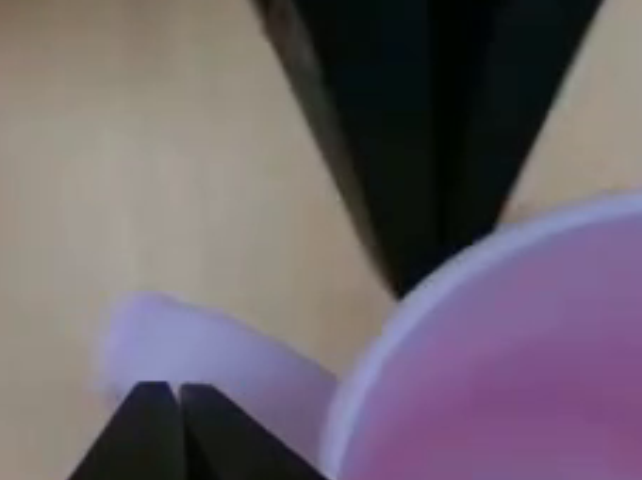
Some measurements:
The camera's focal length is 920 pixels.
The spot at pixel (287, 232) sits 21.0 cm from the camera.
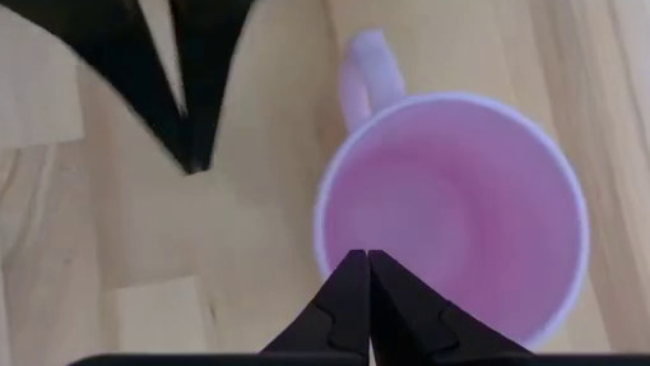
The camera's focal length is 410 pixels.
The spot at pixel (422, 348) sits 6.2 cm from the camera.
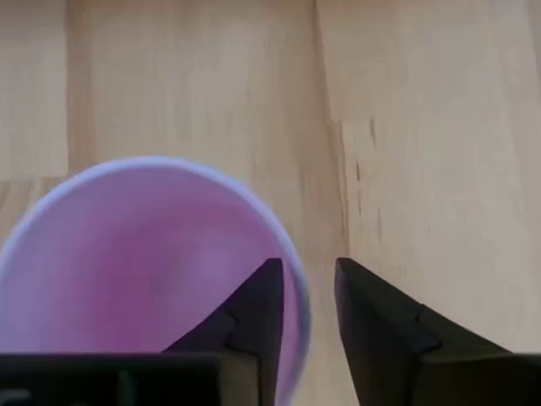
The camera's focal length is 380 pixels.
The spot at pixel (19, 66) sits 20.9 cm from the camera.
